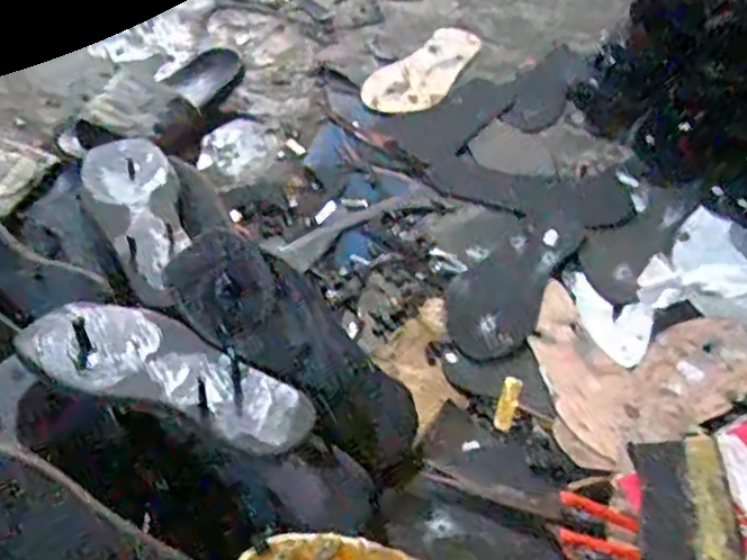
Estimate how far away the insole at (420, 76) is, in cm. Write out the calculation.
Edge pixels: (371, 109), (479, 38)
Physical size ≈ 17.7 cm
Size in the image = sqrt((479 - 371)^2 + (109 - 38)^2) = 129 px
Focal length ≈ 730 px
Distance = focal length * physical size / size in the image = 730 * 17.7 / 129 = 100.2 cm
